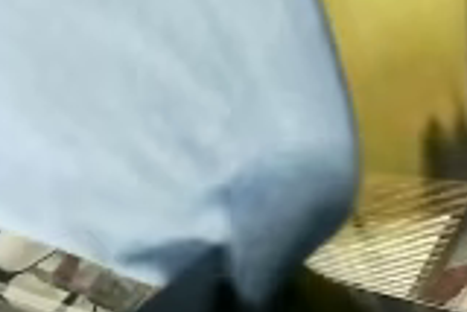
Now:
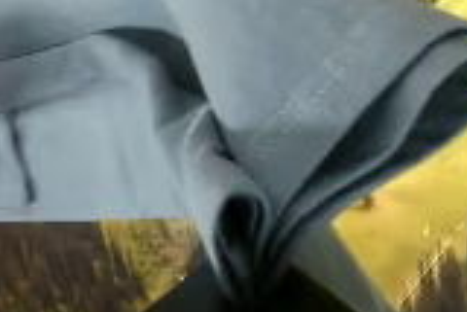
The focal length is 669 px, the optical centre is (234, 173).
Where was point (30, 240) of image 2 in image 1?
out of view
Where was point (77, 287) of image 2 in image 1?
out of view
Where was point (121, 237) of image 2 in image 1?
out of view
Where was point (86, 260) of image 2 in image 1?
out of view
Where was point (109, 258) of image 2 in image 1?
out of view
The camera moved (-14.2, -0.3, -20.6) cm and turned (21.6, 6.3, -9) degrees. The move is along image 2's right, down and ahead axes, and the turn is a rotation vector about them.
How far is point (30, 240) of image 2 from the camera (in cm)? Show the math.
Match in image 1: out of view, so can't triangulate
Depth ≈ 59.8 cm
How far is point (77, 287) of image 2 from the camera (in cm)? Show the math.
Match in image 1: out of view, so can't triangulate
Depth ≈ 58.3 cm
